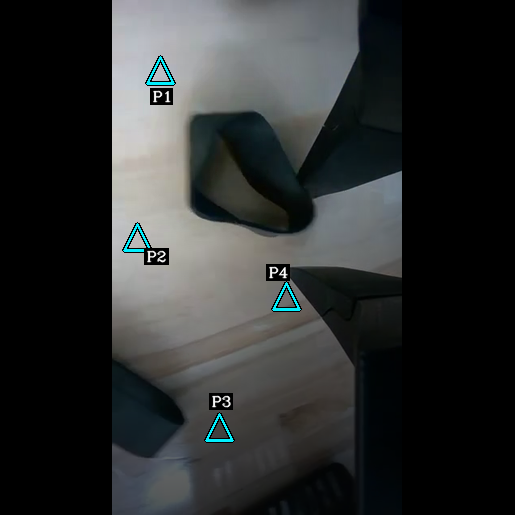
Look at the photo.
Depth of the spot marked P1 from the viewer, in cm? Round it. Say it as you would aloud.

Nine centimetres

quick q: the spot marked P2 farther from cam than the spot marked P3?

Nope

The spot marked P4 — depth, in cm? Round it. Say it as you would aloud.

Twelve centimetres

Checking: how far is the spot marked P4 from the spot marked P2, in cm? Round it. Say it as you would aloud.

Seven centimetres

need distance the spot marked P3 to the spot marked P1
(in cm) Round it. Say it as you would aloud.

Fifteen centimetres

